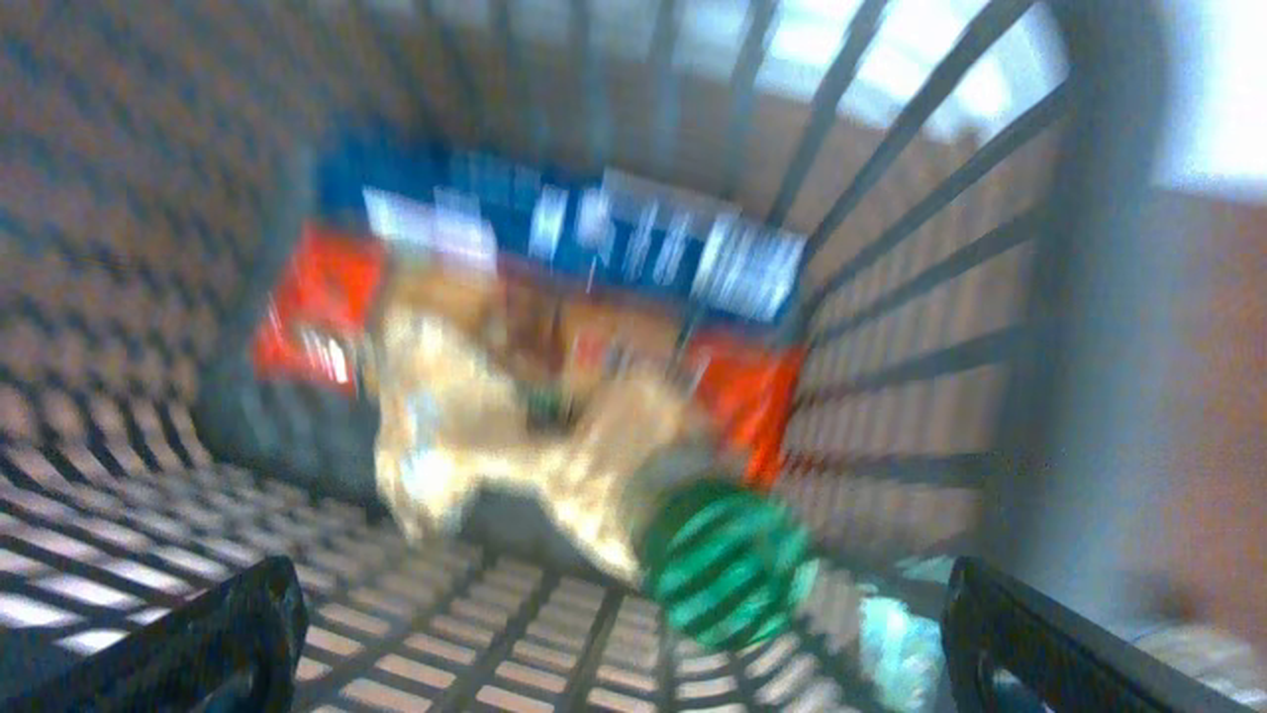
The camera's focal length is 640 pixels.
the green lid span across: 69 millimeters.
depth of the green lid: 266 millimeters.
3D distance between the green lid @ (x=727, y=563) and the container @ (x=921, y=129): 185 millimeters.
